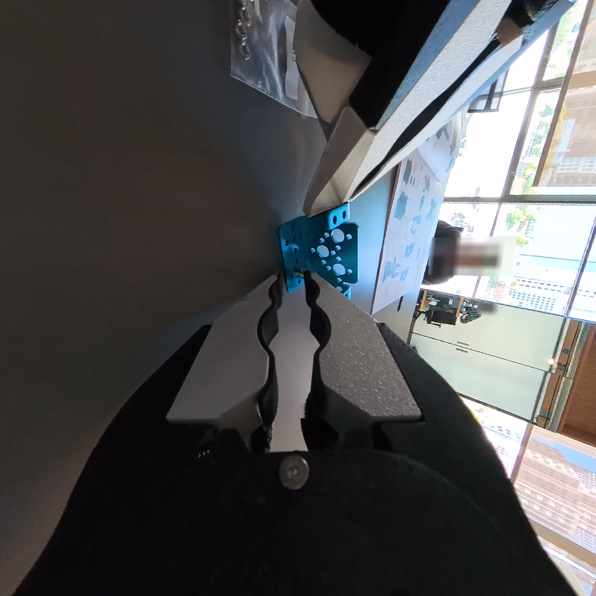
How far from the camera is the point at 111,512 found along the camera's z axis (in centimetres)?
4.8

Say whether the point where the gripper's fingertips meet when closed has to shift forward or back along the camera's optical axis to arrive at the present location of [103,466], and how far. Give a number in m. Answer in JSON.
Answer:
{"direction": "back", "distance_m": 0.098}

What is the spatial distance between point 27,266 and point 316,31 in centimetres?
11.9

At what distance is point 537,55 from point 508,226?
1871 mm

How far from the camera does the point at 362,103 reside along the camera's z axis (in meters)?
0.081

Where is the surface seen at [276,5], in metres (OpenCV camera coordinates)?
(-0.009, -0.130, 0.111)

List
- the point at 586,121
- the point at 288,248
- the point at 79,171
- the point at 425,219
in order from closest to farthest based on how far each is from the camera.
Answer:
the point at 79,171, the point at 288,248, the point at 425,219, the point at 586,121

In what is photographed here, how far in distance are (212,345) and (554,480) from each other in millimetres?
3929

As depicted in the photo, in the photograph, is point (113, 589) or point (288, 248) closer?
point (113, 589)

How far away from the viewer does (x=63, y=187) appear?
0.231 feet

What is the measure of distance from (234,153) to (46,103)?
0.201 feet

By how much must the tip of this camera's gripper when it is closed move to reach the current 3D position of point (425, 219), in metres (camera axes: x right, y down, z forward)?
(0.231, -0.128, 0.297)

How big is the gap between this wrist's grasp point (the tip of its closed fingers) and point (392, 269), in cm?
24.7

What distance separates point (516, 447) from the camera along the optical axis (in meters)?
2.664

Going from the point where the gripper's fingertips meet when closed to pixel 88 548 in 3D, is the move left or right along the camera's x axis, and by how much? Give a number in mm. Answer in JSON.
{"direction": "left", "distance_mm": 33}

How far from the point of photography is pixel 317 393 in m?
0.075

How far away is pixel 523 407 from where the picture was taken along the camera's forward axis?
2.228 m

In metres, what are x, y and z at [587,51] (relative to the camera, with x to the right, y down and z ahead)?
(2.925, -2.492, 2.527)

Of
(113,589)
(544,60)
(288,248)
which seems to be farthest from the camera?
(544,60)

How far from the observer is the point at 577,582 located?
2.344 m

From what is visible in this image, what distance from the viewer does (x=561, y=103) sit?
2.624 metres

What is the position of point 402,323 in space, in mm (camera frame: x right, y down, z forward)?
(212, 52, 510)

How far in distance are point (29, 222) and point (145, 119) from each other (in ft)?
0.153

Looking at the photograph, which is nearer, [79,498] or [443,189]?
[79,498]

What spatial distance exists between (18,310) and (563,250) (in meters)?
3.805

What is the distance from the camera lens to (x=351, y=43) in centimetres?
7.7

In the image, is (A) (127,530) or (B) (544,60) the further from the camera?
(B) (544,60)
